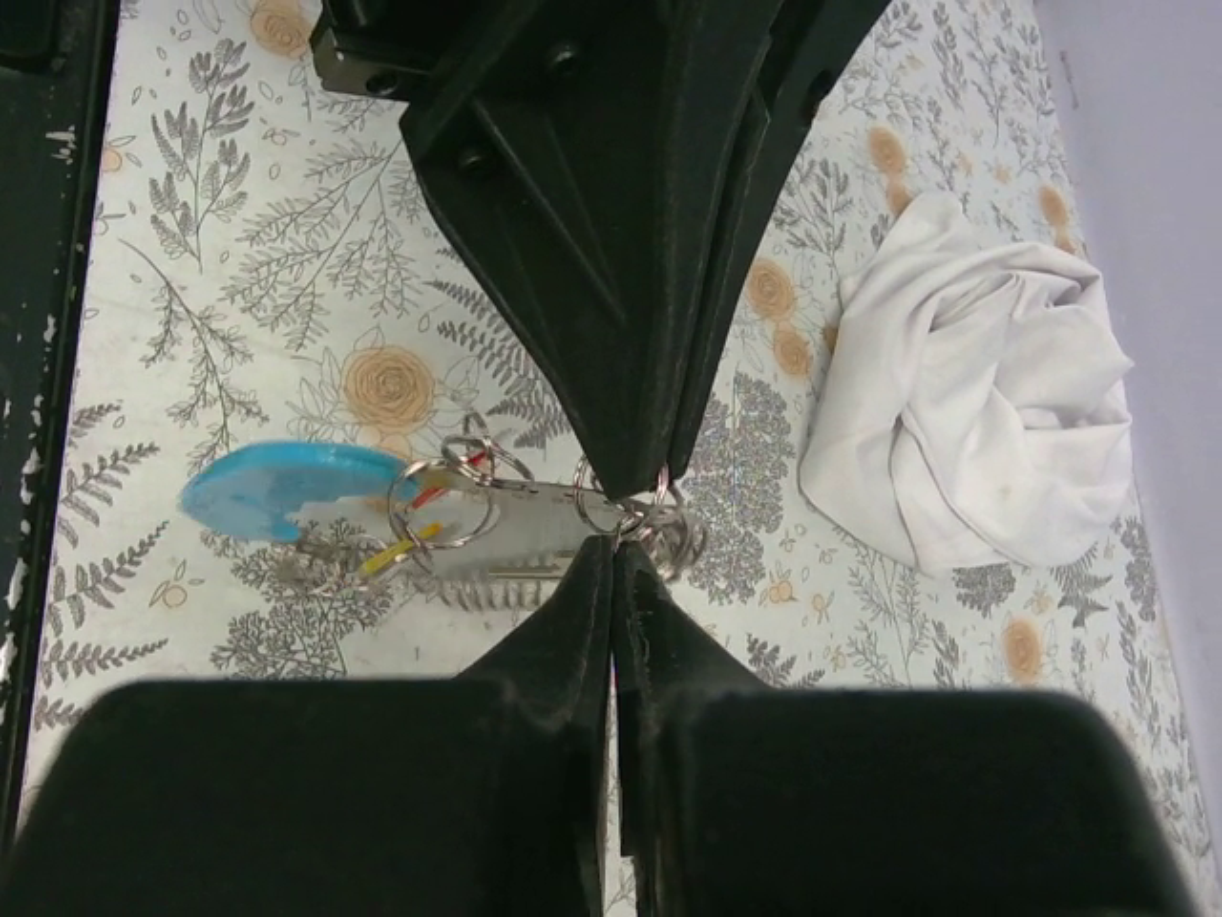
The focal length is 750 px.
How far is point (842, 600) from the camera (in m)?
0.419
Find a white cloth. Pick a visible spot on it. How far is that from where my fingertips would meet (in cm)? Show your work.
Where the fingertips would meet: at (614, 560), depth: about 14.9 cm
White cloth: at (969, 447), depth: about 47.3 cm
Forward = object depth - fingertip depth = 47.3 - 14.9 = 32.4 cm
Right of the fingertips: about 22.4 cm
Down from the fingertips: about -3.1 cm
Total distance = sqrt(forward^2 + right^2 + down^2) = sqrt(32.4^2 + 22.4^2 + (-3.1)^2) = 39.5 cm
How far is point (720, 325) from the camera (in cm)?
14.2
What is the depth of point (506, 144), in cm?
13.3
